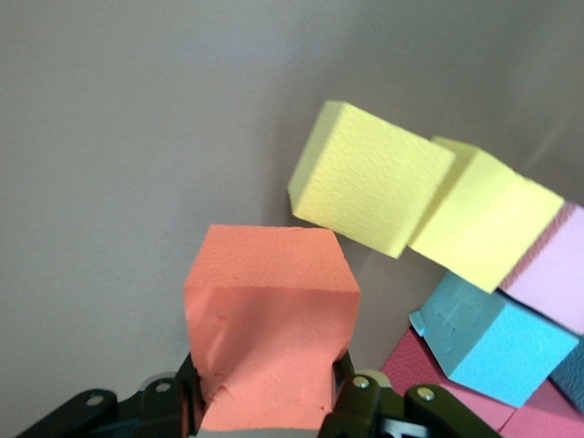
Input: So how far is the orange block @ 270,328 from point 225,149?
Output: about 13.7 centimeters
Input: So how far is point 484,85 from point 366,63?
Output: about 7.6 centimeters
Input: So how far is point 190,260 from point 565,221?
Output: about 23.0 centimeters
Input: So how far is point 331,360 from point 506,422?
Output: about 18.3 centimeters
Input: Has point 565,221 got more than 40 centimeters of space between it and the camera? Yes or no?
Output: no
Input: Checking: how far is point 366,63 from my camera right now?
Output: about 21.2 centimeters
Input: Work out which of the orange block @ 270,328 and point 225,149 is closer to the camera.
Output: the orange block @ 270,328
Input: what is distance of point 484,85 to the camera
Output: about 21.9 centimeters
